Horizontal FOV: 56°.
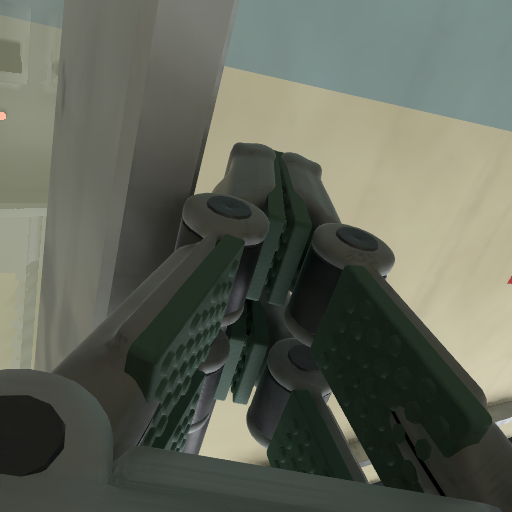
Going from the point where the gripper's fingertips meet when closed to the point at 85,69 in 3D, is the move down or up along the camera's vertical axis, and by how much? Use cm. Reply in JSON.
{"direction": "up", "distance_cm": 3.7}

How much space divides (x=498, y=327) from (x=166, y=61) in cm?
250.5

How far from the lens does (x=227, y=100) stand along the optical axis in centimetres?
104.3

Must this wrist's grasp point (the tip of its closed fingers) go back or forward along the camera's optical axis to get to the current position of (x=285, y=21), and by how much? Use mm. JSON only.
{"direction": "forward", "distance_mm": 876}

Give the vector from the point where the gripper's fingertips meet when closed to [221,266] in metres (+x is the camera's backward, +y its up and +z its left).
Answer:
(0.060, -0.002, 0.005)

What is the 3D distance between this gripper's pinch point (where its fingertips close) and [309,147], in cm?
112.2

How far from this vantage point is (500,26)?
4.173 ft

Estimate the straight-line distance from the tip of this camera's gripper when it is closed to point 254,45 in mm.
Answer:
980

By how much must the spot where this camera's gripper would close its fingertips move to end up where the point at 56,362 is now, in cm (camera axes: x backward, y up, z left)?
(0.0, -2.9, 5.4)

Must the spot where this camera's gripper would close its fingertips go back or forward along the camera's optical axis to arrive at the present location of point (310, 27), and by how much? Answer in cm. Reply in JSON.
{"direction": "forward", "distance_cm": 90.8}

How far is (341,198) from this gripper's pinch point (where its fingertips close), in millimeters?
1260

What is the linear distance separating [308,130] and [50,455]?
1198 millimetres

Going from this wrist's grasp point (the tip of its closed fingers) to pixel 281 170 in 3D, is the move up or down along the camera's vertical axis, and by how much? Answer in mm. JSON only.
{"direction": "up", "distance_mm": 21}

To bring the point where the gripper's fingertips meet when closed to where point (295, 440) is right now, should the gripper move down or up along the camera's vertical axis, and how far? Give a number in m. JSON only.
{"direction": "down", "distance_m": 0.036}

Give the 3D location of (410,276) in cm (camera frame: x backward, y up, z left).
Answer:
(-171.3, -7.4, -55.4)

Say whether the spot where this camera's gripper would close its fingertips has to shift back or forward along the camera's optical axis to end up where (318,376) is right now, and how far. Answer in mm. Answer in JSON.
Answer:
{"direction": "back", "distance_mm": 30}

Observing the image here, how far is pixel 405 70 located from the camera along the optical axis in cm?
121.2

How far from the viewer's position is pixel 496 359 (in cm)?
245.6

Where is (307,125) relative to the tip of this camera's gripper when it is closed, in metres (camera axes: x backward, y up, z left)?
(-1.041, 0.319, -0.127)

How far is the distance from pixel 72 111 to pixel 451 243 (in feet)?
5.816
